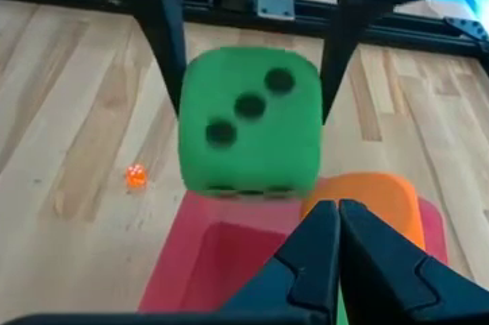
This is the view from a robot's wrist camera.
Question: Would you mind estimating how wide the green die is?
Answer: around 2.9 inches

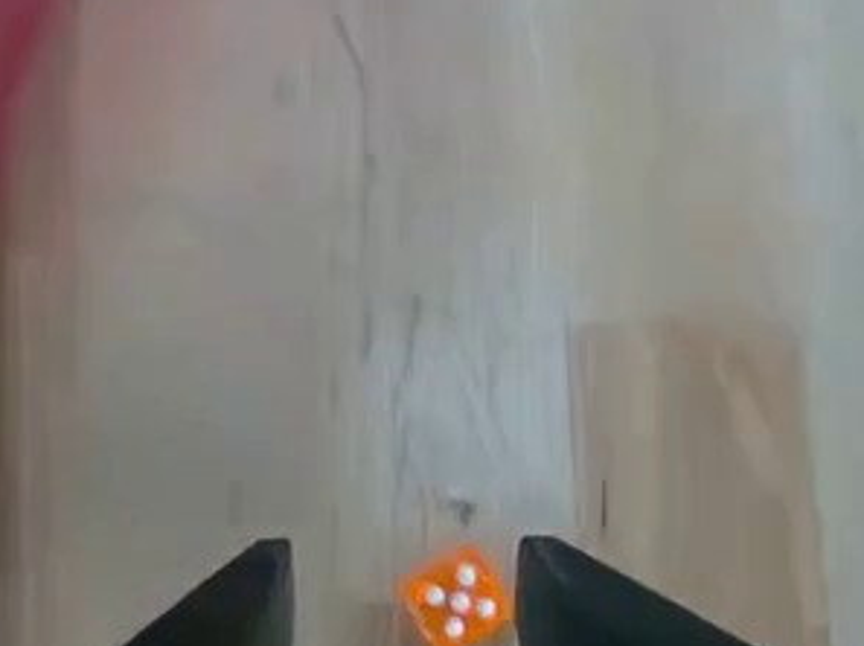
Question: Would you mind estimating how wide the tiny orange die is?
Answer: around 0.6 inches

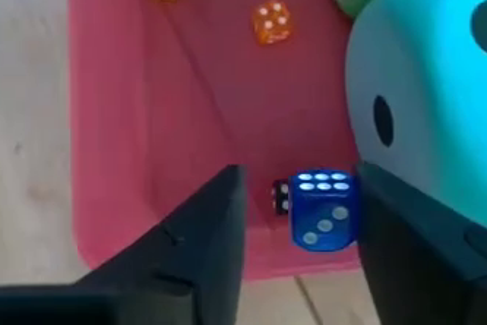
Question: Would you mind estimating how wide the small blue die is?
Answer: around 0.5 inches

